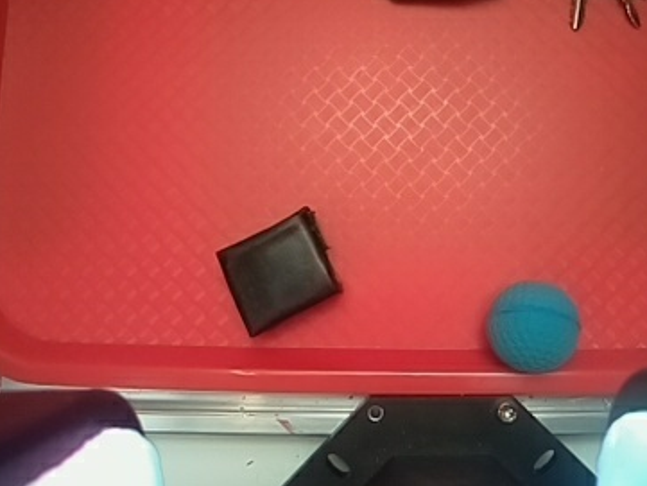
How far is it from the black wedge block seen at 278,269 over to the red tray seen at 350,355? Tell me briefly.
approx 5.4 cm
i need the depth for the red tray seen at 350,355
Tell me briefly.
It's 28.7 cm away.
Compute the depth of the black wedge block seen at 278,269 in camera coordinates. Tell me briefly.
28.1 cm.
Report the point-to-point distance between the blue ball seen at 536,325 and the point at 612,241. Tell me briefly.
Around 6.8 cm.
From this vantage point, how far off is the blue ball seen at 536,325? Tell me briefly.
The depth is 25.6 cm.
Estimate the distance from the camera to the point at 612,241. Tell me briefly.
The depth is 28.4 cm.
Please report the distance between the lens and the point at 310,78. Tell me briefly.
It's 29.7 cm away.
